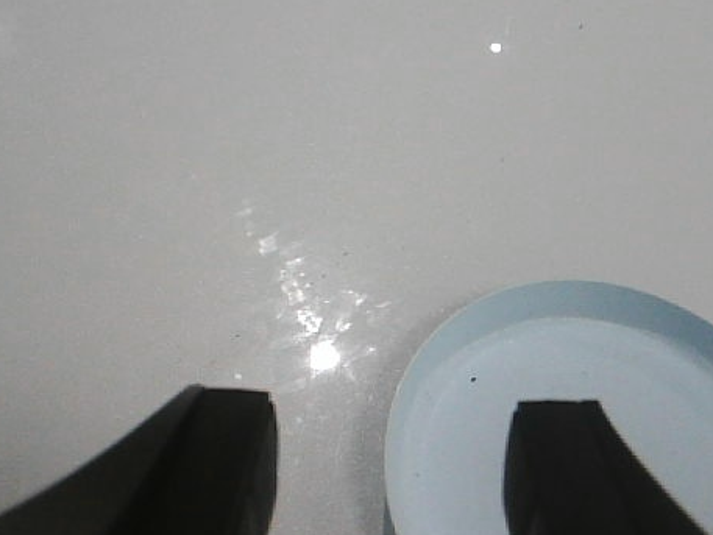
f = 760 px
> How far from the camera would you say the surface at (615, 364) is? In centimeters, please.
36.1 centimeters
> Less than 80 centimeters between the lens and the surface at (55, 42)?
yes
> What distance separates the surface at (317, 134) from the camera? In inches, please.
18.0 inches
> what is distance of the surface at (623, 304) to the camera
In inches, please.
14.6 inches
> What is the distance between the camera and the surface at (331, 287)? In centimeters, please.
38.7 centimeters
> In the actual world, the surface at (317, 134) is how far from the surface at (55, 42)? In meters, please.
0.187 meters
